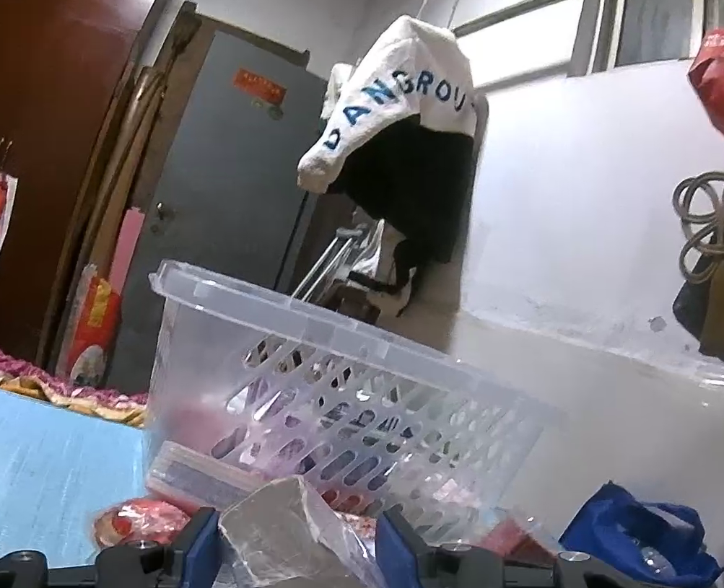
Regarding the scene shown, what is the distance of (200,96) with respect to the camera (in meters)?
2.487

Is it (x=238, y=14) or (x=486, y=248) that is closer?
(x=486, y=248)

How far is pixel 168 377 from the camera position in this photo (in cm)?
27.3

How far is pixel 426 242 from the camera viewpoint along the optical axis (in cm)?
143.2

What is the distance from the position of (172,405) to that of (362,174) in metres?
1.133

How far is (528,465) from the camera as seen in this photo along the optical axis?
994 millimetres

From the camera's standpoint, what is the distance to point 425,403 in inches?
11.95

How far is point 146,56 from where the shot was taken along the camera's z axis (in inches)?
98.64

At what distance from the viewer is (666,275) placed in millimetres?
863

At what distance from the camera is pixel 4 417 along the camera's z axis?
28.9 centimetres

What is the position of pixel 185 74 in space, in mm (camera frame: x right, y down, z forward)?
(-857, -1171, 2520)

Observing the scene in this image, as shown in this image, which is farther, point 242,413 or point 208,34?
point 208,34

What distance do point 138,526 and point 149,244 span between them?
2.502m

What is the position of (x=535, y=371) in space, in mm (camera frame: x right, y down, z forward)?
(363, 149, 1076)

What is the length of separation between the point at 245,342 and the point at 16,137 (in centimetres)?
224.1

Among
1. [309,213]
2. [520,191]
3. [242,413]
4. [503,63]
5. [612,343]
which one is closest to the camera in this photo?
[242,413]

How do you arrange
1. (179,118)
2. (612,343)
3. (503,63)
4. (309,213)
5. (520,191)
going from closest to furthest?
1. (612,343)
2. (520,191)
3. (503,63)
4. (179,118)
5. (309,213)

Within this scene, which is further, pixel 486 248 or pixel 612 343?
pixel 486 248

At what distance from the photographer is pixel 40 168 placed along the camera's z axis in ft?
6.368

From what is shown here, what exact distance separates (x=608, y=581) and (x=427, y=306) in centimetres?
143.3

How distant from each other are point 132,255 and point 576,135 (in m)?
2.064

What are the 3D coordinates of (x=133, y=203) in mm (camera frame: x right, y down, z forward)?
(-1093, -478, 2453)

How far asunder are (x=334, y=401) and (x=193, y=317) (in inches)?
3.44
